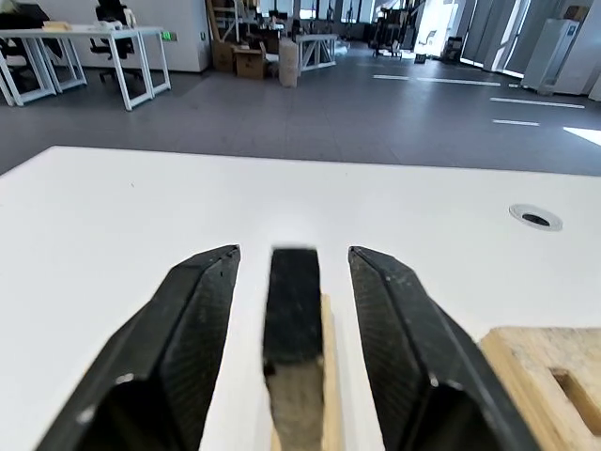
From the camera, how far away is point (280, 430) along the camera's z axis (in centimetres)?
9.7

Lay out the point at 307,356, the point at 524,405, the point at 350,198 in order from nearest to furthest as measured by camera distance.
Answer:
1. the point at 307,356
2. the point at 524,405
3. the point at 350,198

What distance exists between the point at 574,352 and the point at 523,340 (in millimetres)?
30

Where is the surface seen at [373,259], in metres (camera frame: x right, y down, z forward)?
(0.022, 0.006, 0.085)

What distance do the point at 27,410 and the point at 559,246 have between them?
18.99 inches

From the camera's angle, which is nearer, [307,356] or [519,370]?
[307,356]

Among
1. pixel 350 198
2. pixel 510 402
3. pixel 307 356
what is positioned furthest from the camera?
pixel 350 198

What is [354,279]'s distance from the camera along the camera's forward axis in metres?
0.097

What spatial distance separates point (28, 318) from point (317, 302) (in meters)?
0.246

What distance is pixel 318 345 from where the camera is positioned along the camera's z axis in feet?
0.252

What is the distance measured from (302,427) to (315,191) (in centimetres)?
32.1

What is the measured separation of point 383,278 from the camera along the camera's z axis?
0.240 ft

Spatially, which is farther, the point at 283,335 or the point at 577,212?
the point at 577,212

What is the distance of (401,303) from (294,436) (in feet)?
0.220

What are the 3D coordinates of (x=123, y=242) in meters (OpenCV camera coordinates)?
(-0.176, 0.003, 0.284)

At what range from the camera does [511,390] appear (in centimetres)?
17.1

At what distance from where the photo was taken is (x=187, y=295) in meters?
0.065

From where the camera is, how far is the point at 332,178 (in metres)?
0.422

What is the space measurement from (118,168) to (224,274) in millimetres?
413

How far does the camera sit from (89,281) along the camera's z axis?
0.798 feet

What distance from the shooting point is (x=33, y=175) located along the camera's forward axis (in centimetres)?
37.9

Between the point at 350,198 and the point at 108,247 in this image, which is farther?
the point at 350,198

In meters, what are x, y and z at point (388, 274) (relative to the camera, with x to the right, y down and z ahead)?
(0.023, 0.009, 0.074)
